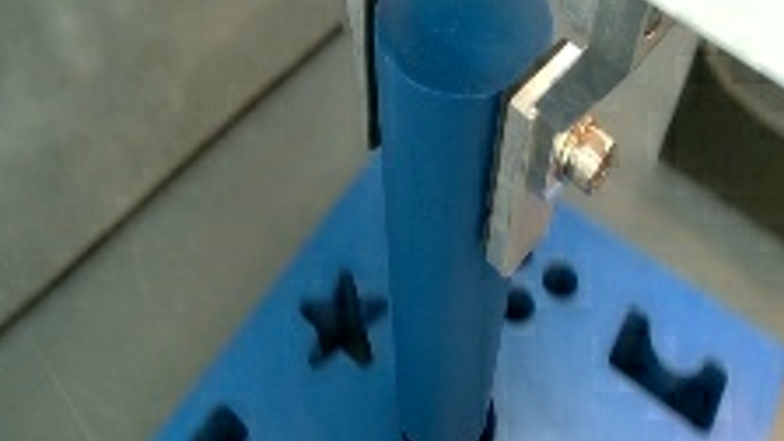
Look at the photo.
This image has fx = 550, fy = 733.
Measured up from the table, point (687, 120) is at 3.1 centimeters.
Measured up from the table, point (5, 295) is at 1.6 centimeters.
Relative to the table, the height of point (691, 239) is 0.0 centimeters.
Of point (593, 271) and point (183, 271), point (183, 271) is lower.
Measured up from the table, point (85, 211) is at 1.7 centimeters.
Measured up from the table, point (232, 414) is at 4.6 centimeters.
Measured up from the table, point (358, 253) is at 4.9 centimeters.
